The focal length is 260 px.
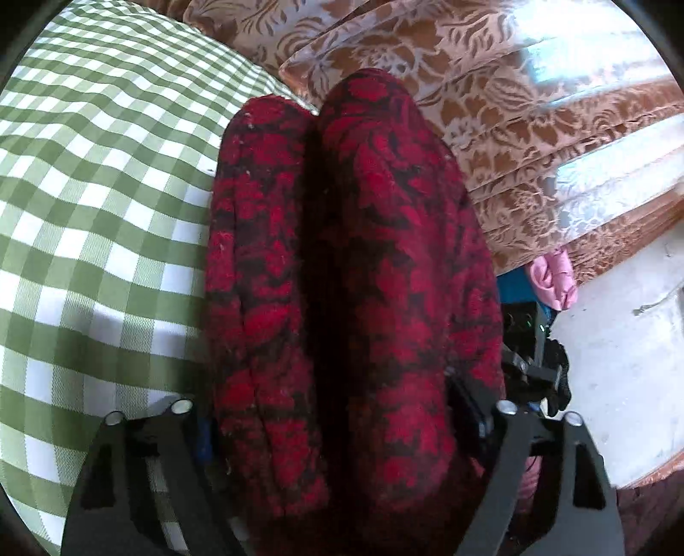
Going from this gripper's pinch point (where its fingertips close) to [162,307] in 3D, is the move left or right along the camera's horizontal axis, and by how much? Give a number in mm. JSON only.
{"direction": "left", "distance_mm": 71}

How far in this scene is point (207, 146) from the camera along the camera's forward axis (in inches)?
5.38

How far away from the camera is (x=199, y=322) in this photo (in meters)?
0.098

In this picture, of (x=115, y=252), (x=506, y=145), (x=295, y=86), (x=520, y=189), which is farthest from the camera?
(x=520, y=189)

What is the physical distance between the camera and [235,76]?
19.1 cm

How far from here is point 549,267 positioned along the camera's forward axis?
2.482 feet

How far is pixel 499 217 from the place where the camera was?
0.643m

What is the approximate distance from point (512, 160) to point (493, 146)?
4.9 cm

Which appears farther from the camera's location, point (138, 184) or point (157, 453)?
point (138, 184)

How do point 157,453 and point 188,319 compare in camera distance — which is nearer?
point 157,453

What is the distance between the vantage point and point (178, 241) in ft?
0.339

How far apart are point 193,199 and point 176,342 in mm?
76

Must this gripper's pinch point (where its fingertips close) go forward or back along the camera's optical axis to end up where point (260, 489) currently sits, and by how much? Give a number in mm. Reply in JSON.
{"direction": "back", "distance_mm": 77}

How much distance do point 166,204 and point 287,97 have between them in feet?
0.839

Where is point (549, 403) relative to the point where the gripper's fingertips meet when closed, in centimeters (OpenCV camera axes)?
(20.8, 8.2, 5.0)

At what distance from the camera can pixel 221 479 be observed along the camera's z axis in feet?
0.230

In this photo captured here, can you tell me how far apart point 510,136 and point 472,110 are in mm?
105

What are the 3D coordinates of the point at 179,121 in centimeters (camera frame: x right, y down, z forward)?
(-10.6, -10.8, 12.3)

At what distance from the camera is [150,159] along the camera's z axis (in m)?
0.101

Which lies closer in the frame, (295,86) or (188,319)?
(188,319)

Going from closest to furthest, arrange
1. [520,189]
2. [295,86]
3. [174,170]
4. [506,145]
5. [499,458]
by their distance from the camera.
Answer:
[499,458] → [174,170] → [295,86] → [506,145] → [520,189]

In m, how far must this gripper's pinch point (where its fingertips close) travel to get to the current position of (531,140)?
0.543

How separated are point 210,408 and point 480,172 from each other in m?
0.568

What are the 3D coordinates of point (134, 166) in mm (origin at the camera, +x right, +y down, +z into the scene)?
(-105, -61, 92)

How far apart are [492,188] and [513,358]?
49.9 cm

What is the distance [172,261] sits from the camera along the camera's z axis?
98 mm

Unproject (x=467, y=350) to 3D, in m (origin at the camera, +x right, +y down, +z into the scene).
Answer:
(0.053, 0.027, 0.099)
